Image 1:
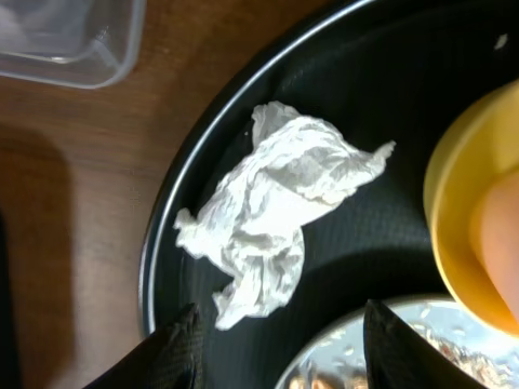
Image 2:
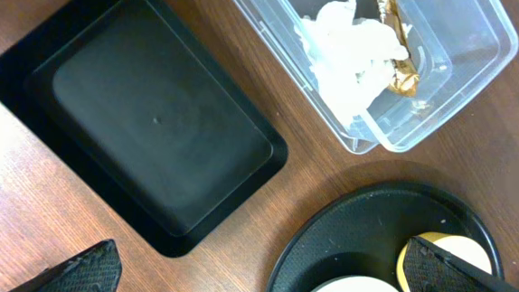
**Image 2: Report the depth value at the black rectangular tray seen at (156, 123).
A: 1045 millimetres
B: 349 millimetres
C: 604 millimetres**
B: 349 millimetres

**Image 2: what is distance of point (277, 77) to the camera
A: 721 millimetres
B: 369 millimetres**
B: 369 millimetres

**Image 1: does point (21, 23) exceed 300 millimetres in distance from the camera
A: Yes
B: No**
B: No

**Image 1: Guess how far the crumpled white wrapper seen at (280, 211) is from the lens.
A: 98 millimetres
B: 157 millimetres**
B: 157 millimetres

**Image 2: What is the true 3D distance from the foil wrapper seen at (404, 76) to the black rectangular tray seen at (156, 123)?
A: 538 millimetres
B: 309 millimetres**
B: 309 millimetres

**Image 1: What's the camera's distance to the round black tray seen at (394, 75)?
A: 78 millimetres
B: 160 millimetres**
B: 160 millimetres

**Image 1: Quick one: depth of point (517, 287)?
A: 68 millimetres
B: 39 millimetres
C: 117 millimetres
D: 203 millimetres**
C: 117 millimetres

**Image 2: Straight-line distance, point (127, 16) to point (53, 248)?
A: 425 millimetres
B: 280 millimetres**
B: 280 millimetres

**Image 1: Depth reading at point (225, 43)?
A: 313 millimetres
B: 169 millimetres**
B: 169 millimetres

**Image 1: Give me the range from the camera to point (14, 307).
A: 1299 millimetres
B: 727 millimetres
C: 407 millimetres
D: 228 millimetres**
D: 228 millimetres

